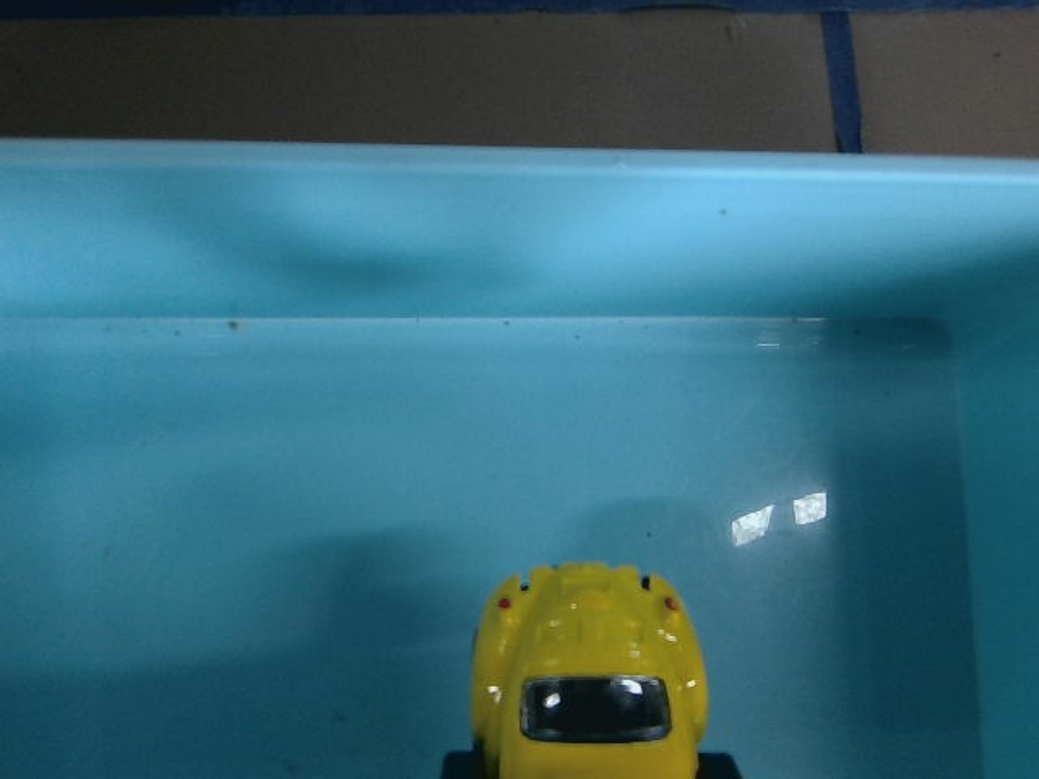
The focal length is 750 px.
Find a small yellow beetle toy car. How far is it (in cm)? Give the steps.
Location: (590, 680)
Endpoints: (473, 671), (703, 671)
Span in pixels = 703 − 473 = 230 px
Physical span ≈ 4.5 cm
Depth = focal length × physical span ÷ span in pixels = 750 × 4.5 ÷ 230 = 14.7 cm
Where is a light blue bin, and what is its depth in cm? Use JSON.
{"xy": [327, 388], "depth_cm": 22.5}
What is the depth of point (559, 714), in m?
0.133
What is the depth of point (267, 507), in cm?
21.9
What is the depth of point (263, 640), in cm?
21.4
